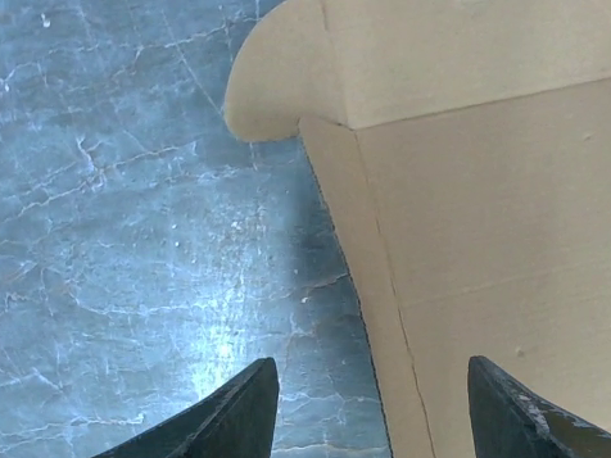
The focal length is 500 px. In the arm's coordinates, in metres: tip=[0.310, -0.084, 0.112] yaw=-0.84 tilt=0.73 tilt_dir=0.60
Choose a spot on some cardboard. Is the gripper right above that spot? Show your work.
Cardboard: pixel (543, 169)
Going straight down, the gripper lands at: (344, 312)
Gap right in the image ≈ 0.094 m
Gap up in the image ≈ 0.067 m
Image right, in the arm's axes = (cos(yaw), sin(yaw)) = (cos(-0.84), sin(-0.84)) = (0.667, -0.745)
Image up, in the arm's axes = (-sin(yaw), cos(yaw)) = (0.745, 0.667)
Move = gap right × image right + gap up × image up = 0.094 × (0.667, -0.745) + 0.067 × (0.745, 0.667) = (0.113, -0.025) m
Goal = tip + move = (0.310, -0.084) + (0.113, -0.025) = (0.423, -0.109) m
Distance to move = √(0.113² + (-0.025)²) = 0.116 m
Lined up (within 0.02 m)? 0.116 ≥ 0.02, so no
